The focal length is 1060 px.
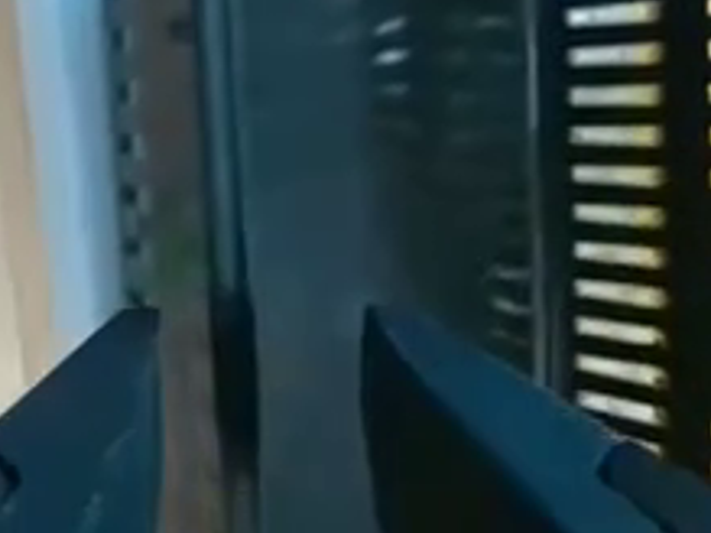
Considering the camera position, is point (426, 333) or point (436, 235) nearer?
point (426, 333)

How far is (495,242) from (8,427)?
0.444 feet

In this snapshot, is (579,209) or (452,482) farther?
(579,209)

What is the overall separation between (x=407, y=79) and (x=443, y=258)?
3.3cm

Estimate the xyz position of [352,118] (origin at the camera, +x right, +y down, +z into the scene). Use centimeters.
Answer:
(-0.1, -2.5, 17.8)

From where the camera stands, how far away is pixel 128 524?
77mm

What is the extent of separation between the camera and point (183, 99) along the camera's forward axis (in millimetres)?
103

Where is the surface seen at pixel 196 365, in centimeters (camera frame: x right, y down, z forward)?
(-1.7, 1.0, 11.0)

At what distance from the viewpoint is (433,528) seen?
0.09 m

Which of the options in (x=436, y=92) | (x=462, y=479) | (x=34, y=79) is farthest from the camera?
(x=436, y=92)

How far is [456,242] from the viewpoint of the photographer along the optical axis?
195 mm

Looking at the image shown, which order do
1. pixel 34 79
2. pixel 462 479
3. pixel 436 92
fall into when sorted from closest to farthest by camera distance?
pixel 462 479
pixel 34 79
pixel 436 92

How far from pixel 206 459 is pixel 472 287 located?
0.10 meters

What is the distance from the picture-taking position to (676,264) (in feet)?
0.61

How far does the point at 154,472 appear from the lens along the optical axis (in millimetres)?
90

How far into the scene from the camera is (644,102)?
0.18 meters

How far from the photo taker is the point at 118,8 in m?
0.13

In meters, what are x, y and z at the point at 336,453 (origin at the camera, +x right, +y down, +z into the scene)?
(-0.004, 0.031, 0.185)

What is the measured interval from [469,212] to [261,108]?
0.155 feet

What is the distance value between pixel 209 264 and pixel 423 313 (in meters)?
0.10

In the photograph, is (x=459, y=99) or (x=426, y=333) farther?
(x=459, y=99)

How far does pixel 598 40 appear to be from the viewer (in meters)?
0.19
